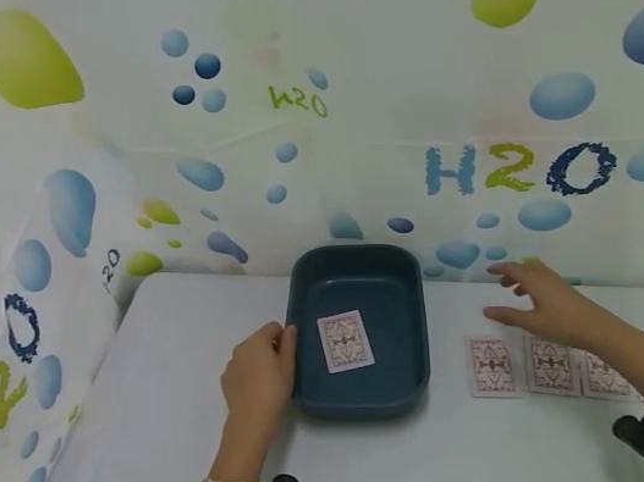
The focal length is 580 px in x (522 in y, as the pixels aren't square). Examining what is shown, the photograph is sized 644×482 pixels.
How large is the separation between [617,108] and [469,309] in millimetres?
337

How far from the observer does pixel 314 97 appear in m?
0.614

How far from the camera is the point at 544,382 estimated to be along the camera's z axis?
697 mm

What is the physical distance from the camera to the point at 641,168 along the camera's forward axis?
0.616m

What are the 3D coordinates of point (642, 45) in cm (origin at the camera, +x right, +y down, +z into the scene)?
(28.2, -19.0, 49.5)

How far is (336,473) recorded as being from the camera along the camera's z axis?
0.645m

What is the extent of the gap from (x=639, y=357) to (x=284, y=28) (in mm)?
451

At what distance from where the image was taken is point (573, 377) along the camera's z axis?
0.698 meters

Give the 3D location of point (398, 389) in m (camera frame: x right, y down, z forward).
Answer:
(0.089, 0.189, 0.705)

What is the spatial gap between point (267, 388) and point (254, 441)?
0.183 feet

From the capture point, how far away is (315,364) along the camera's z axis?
2.422 ft

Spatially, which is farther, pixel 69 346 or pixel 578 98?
pixel 69 346

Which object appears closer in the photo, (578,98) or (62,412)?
(578,98)

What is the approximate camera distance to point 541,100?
21.79 inches

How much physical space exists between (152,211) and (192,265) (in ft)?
0.421

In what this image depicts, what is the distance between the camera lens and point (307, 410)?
0.695 m

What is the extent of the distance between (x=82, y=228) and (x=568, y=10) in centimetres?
60.7

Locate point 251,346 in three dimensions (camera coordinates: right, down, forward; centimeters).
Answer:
(-7.5, 12.4, 64.4)

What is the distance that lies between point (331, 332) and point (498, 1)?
1.566ft

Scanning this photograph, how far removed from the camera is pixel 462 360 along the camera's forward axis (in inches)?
28.47
